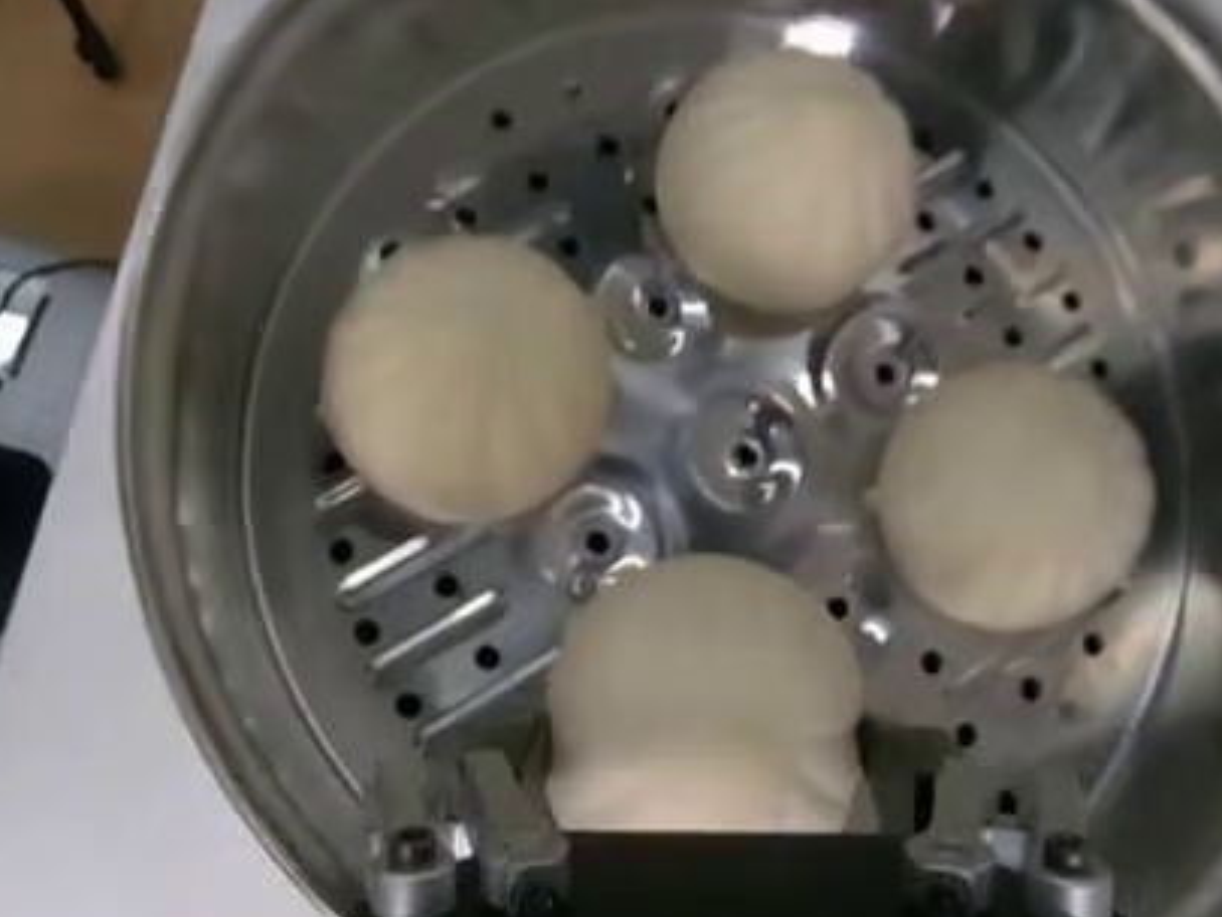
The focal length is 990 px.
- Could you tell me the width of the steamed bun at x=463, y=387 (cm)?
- 7.5 centimetres, roughly.
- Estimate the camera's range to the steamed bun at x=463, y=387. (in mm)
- 247 millimetres from the camera.
